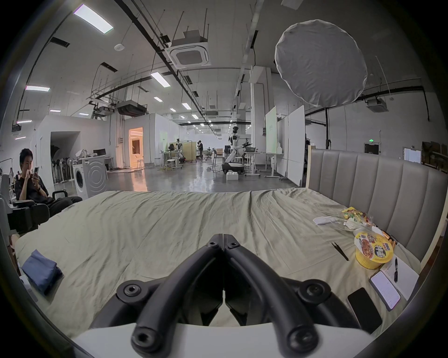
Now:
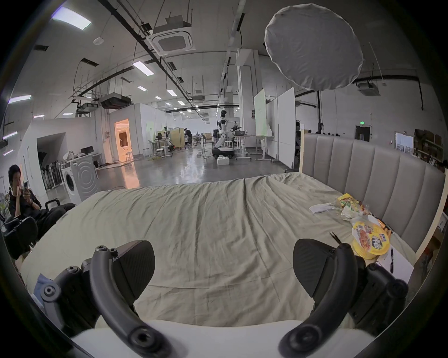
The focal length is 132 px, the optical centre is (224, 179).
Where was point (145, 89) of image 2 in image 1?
[161, 101]
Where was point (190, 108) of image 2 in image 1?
[203, 123]
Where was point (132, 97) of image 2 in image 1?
[147, 107]
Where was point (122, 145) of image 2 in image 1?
[134, 152]
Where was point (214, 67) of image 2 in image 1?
[228, 83]
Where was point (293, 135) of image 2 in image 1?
[302, 152]
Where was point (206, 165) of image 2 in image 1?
[215, 179]
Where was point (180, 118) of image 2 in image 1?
[192, 132]
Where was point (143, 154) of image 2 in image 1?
[154, 163]
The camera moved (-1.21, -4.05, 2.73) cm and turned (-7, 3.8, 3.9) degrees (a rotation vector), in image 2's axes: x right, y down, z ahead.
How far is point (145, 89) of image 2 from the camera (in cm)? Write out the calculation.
Match in image 1: (161, 101)
Lens distortion: too large to triangulate
Depth by eye ≈ 547.5 cm
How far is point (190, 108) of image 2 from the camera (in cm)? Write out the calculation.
Match in image 1: (203, 123)
Lens distortion: too large to triangulate
Depth by eye ≈ 658.6 cm
